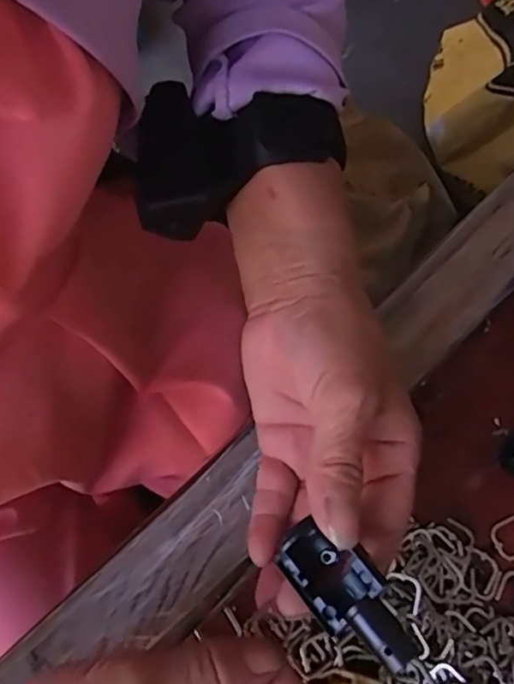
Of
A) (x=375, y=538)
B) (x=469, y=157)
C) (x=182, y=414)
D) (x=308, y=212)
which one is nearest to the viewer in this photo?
(x=375, y=538)

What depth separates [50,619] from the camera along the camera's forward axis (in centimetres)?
26.3

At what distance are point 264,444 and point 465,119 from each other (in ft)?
3.343

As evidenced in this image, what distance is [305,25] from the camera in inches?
9.77

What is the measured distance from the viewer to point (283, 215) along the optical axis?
0.241 m

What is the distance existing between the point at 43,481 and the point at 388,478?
21.9 cm

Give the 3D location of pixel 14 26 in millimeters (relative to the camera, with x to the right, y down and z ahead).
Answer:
(-68, -89, 166)

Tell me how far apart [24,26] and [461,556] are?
0.921 ft

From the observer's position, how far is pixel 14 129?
176 millimetres

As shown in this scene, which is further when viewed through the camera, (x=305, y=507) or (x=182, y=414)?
(x=182, y=414)

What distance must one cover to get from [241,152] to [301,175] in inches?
1.15

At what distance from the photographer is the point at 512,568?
0.945 feet

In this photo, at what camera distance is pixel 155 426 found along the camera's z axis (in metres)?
0.408

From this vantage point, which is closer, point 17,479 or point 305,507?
point 305,507

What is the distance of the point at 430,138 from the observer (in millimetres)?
1154

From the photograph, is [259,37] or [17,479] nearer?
[259,37]

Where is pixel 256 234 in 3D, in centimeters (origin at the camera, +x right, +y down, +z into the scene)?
(0.0, -4.5, 24.7)

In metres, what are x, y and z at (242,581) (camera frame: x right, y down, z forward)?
(-0.007, 0.114, 0.282)

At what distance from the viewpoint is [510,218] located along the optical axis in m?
0.323

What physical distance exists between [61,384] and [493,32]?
1007 mm

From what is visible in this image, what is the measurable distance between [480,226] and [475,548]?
16.7cm

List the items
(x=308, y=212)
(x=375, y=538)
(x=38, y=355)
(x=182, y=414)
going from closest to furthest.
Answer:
1. (x=375, y=538)
2. (x=308, y=212)
3. (x=38, y=355)
4. (x=182, y=414)

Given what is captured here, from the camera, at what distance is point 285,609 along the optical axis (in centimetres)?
20.6
